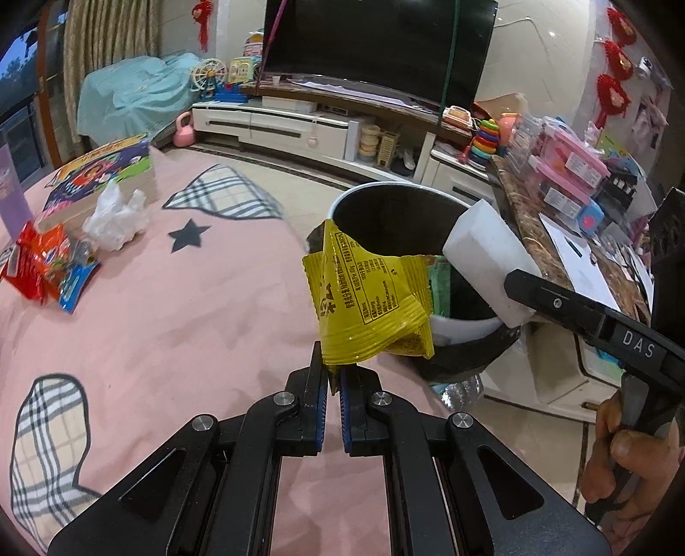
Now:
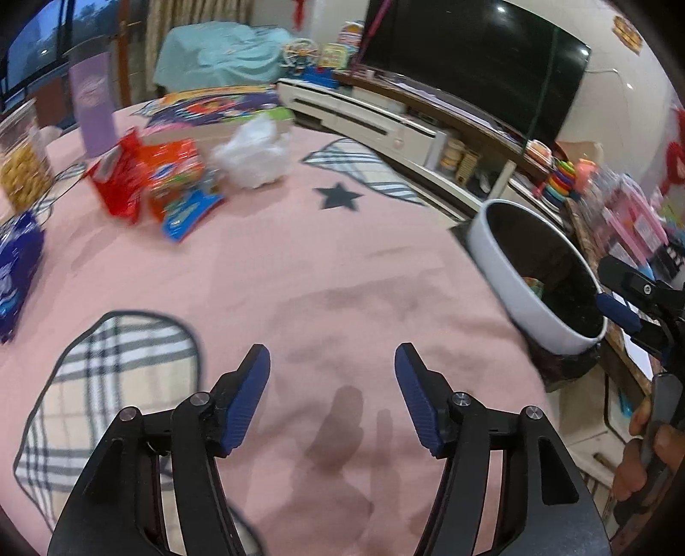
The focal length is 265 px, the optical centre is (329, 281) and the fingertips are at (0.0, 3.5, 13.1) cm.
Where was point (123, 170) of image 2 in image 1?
[26, 261]
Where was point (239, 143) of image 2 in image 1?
[98, 213]
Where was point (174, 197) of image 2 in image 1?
[62, 276]
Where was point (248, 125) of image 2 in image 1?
[103, 194]
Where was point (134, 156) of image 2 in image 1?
[30, 248]
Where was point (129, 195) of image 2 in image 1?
[36, 280]
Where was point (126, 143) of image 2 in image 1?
[21, 240]
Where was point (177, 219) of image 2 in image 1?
[67, 294]
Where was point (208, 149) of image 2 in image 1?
[81, 223]
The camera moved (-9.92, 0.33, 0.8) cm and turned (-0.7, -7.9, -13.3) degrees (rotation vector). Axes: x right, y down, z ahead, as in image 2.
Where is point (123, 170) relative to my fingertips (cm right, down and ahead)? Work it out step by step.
In image 1: (26, 261)
Lens distortion: too large to triangulate
Estimated depth ≈ 15.5 cm
Right of the camera ≈ -17.0 cm
Down from the camera ≈ -9.2 cm
From the fingertips = (right, down, depth) − fingertips = (-17.0, -9.2, 15.5) − (0.0, 3.5, 13.1) = (-17.0, -12.7, 2.4) cm
Between the fingers? no
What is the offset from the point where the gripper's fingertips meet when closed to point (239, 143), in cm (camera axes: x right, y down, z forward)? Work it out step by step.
In image 1: (98, 213)
Lens distortion: too large to triangulate
Estimated depth ≈ 19.4 cm
Right of the camera ≈ -7.7 cm
Down from the camera ≈ -11.8 cm
From the fingertips = (right, down, depth) − fingertips = (-7.7, -11.8, 19.4) − (0.0, 3.5, 13.1) = (-7.7, -15.3, 6.3) cm
Between the fingers? no
